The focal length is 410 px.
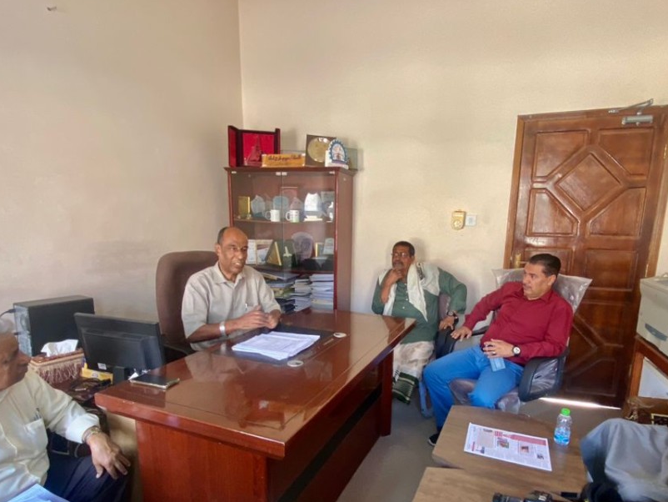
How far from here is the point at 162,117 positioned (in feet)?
10.2

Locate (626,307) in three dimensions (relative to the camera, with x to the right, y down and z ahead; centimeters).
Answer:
(215, 42, 283)

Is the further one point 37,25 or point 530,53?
point 530,53

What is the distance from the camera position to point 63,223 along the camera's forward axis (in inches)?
95.9

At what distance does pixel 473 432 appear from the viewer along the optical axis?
160 centimetres

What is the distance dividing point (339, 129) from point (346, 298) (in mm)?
1440

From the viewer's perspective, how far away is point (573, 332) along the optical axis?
9.75 ft

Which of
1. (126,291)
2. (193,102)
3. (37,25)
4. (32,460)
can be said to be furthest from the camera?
(193,102)

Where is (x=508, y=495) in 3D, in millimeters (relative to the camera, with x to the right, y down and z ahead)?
(546, 762, 1153)

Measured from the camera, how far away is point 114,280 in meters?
2.73

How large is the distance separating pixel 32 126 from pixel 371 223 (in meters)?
2.29

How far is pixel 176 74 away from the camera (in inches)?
127

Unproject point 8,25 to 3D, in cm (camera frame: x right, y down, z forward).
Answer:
(-156, -106, 223)

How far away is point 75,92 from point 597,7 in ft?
10.9

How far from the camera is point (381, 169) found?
11.4 ft

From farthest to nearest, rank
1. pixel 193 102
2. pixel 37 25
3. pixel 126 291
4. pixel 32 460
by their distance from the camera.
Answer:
1. pixel 193 102
2. pixel 126 291
3. pixel 37 25
4. pixel 32 460

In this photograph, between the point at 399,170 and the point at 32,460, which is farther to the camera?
the point at 399,170

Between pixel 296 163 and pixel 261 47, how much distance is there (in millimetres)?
1254

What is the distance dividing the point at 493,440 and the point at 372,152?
8.32 feet

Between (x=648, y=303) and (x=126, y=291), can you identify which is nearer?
(x=648, y=303)

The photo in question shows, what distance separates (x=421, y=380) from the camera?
281 centimetres

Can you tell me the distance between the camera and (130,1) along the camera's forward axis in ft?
9.45

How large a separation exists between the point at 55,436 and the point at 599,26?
383 centimetres
